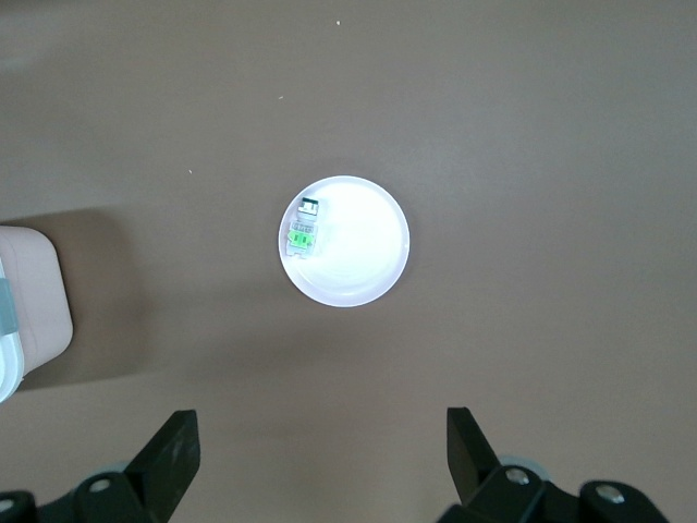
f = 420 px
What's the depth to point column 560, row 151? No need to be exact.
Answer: Depth: 59 cm.
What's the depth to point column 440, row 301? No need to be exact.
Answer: Depth: 61 cm.
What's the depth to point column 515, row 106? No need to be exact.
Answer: Depth: 58 cm.
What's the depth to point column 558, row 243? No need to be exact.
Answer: Depth: 60 cm.
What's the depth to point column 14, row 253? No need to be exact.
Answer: Depth: 51 cm.
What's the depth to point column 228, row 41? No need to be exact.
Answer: Depth: 58 cm.
